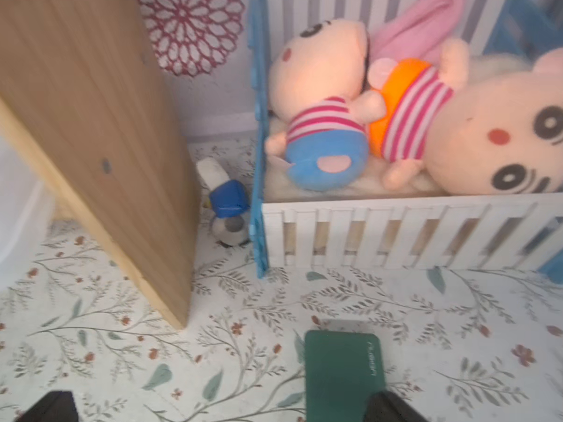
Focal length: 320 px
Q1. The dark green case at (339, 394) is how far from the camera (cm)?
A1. 28.4 centimeters

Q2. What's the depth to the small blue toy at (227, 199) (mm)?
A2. 365 millimeters

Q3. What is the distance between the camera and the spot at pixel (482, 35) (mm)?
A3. 462 millimeters

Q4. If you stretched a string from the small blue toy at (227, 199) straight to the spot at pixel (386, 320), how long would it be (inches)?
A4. 8.2 inches

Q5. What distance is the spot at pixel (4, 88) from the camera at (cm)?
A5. 11.8 centimeters

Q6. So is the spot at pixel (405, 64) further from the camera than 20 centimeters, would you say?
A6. yes

